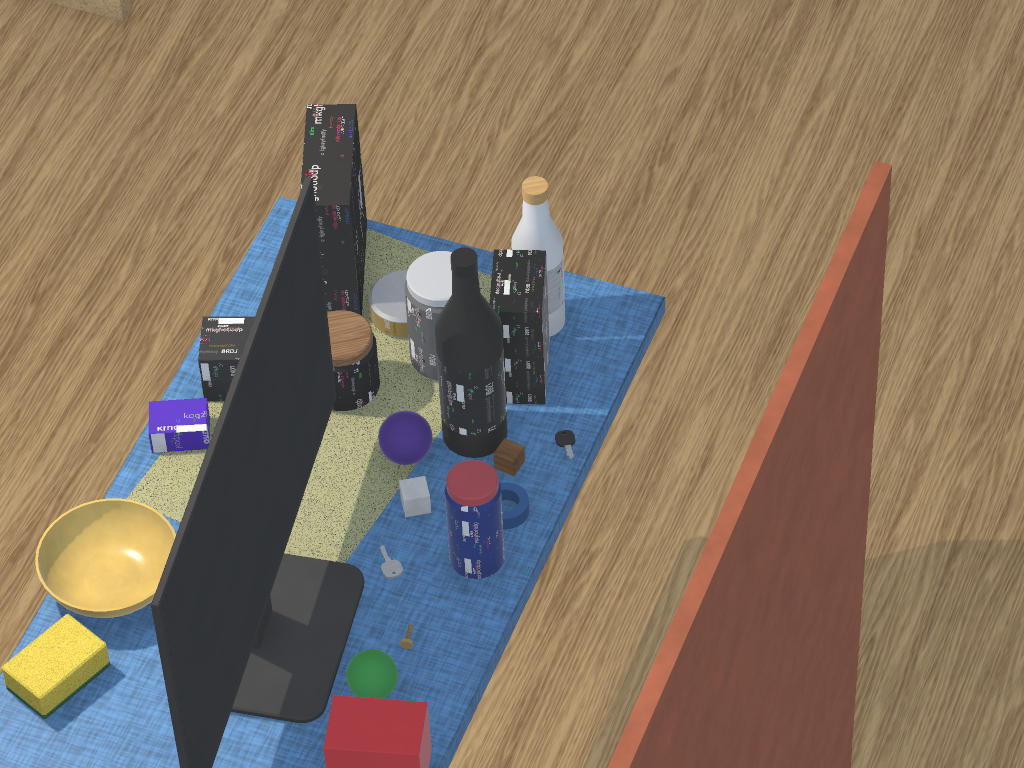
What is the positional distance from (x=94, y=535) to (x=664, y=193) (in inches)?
73.34

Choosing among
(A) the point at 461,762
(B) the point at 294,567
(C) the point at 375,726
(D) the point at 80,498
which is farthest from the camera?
(D) the point at 80,498

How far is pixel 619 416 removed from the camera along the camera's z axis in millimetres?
5405

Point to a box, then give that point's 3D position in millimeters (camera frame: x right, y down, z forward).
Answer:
[377,733], at (-142, 370, 3774)

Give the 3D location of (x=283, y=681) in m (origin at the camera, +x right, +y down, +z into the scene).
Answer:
(-0.251, 0.327, 3.921)

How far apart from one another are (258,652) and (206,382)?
383 mm

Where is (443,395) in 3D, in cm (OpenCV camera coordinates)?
(-7.8, 1.3, 407.6)

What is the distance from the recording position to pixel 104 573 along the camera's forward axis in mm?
4035

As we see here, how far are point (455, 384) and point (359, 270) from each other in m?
0.277

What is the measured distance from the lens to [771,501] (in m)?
3.825

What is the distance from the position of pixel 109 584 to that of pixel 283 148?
1.880 meters

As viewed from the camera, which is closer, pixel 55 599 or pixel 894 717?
pixel 55 599

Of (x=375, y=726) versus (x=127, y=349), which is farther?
(x=127, y=349)

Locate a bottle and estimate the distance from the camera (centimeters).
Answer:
[470,364], 400.8 centimeters

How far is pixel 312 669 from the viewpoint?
3930mm

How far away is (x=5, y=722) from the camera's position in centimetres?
390.9

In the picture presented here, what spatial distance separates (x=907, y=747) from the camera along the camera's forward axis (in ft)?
16.378

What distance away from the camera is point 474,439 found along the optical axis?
4107 millimetres

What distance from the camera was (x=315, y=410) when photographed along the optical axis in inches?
157.70
